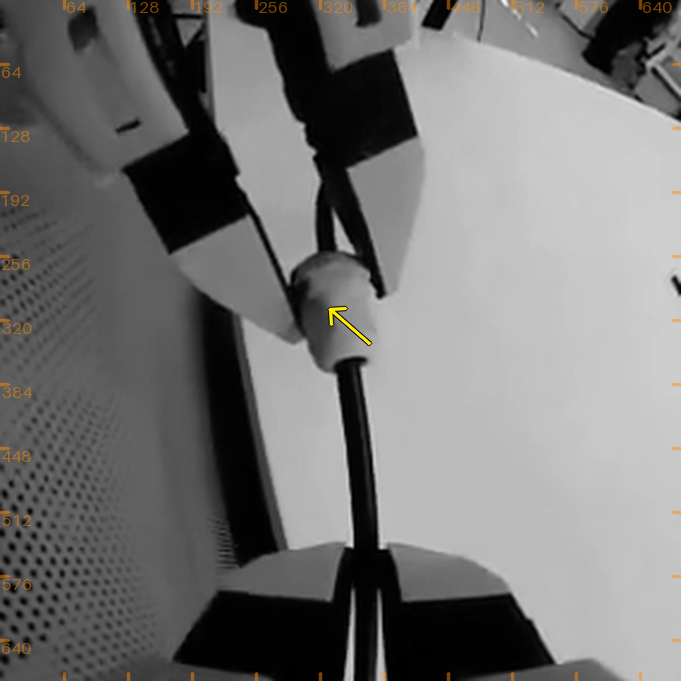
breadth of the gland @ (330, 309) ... 1.9 centimetres.
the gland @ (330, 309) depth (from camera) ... 11.8 centimetres.
